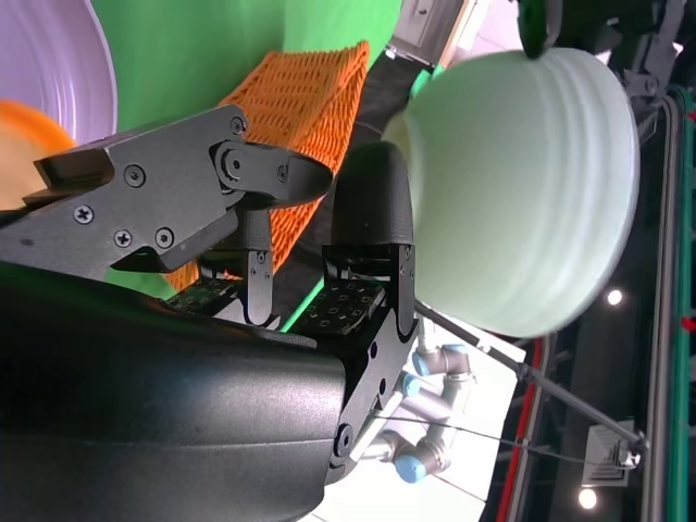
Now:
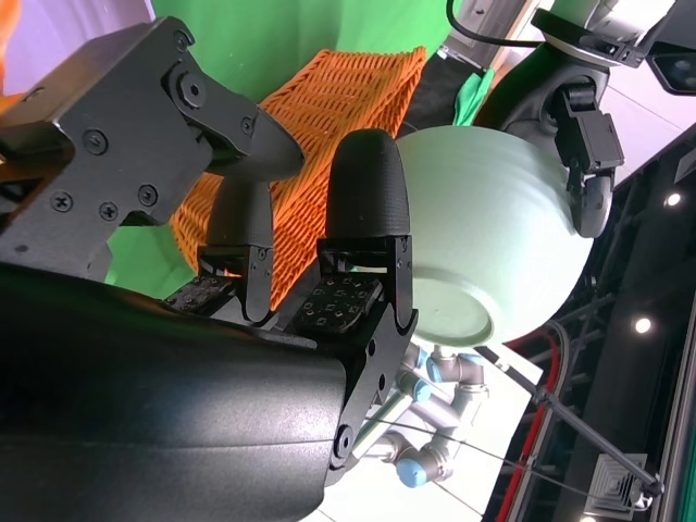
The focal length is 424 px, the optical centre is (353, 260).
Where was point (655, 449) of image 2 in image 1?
[640, 413]
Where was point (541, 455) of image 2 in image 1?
[534, 436]
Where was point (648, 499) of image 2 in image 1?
[636, 457]
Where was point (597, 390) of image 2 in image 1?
[580, 365]
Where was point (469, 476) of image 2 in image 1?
[467, 467]
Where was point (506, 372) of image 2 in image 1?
[488, 353]
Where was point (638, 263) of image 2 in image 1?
hidden
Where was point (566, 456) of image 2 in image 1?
[558, 434]
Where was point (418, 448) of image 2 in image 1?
[414, 444]
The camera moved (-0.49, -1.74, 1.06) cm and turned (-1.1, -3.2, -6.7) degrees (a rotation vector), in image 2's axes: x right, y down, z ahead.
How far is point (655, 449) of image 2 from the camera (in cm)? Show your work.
Same point in image 1: (640, 413)
Lens distortion: small
Corrected for the turn = (640, 413) rotated by (1.1, 3.2, 6.7) degrees = (653, 444)
Disparity in y = 444 − 449 = -5 px, too small to triangulate
Estimated depth ≈ 264.1 cm
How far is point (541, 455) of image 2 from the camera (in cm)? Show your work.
Same point in image 1: (534, 436)
Lens distortion: small
Corrected for the turn = (534, 436) rotated by (1.1, 3.2, 6.7) degrees = (539, 452)
Disparity in y = 452 − 455 = -3 px, too small to triangulate
Estimated depth ≈ 345.8 cm
